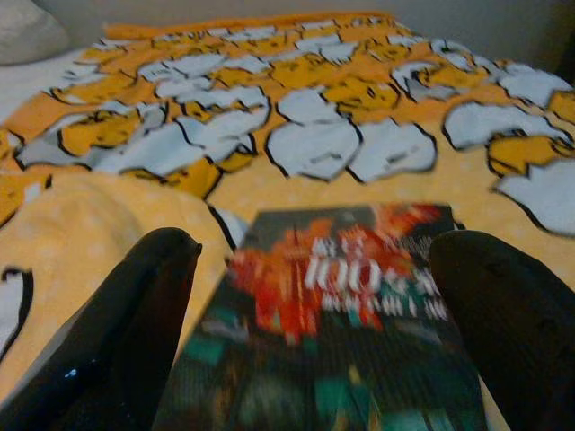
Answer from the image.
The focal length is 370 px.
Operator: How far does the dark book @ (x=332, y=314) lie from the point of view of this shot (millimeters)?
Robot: About 190 mm from the camera.
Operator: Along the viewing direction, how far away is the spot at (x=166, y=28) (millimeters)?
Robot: That's 974 mm.
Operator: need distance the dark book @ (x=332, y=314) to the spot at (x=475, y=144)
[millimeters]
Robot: ~285 mm
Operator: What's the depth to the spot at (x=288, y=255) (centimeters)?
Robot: 23.5 cm or so.
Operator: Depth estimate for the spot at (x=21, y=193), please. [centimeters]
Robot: I'd say 32.9 cm.
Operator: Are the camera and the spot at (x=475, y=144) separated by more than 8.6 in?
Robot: Yes
